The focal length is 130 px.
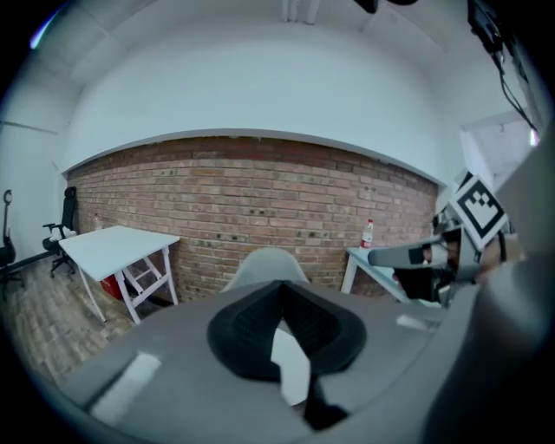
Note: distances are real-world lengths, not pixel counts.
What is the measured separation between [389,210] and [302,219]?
74.6 centimetres

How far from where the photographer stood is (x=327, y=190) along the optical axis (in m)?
0.813

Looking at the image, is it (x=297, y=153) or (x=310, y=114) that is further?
(x=297, y=153)

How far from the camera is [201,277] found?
2.795 ft

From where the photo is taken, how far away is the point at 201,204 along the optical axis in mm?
781

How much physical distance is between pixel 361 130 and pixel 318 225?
0.664 metres

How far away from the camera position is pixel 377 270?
1.818 feet

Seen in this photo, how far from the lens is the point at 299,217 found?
2.713 ft

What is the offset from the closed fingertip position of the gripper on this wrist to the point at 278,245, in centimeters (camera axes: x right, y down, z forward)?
(-0.5, 12.4, 73.5)

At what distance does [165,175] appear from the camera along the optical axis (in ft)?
2.413

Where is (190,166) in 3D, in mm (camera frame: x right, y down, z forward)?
(-585, -347, 742)

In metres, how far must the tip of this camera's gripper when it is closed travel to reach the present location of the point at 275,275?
0.607

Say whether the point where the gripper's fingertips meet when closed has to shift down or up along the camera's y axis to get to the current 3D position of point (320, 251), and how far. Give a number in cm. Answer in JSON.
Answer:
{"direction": "down", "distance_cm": 17.6}

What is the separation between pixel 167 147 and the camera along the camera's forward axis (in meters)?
0.706

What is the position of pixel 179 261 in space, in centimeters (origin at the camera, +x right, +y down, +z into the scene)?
(-75.0, 32.3, 82.5)

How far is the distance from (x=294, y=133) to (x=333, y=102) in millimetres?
342

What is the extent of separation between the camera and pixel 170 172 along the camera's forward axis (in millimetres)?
735

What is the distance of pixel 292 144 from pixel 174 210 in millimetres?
912

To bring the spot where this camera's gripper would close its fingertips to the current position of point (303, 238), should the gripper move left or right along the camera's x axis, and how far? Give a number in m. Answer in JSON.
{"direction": "right", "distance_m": 0.155}

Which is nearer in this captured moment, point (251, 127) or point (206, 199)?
point (251, 127)

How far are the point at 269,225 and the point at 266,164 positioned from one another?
38.6cm

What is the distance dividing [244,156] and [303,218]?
54.8 centimetres

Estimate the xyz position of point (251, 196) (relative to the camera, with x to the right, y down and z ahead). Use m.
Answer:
(-0.169, -0.140, 0.792)

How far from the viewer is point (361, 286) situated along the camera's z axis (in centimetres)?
94.2

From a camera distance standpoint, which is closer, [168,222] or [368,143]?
[368,143]
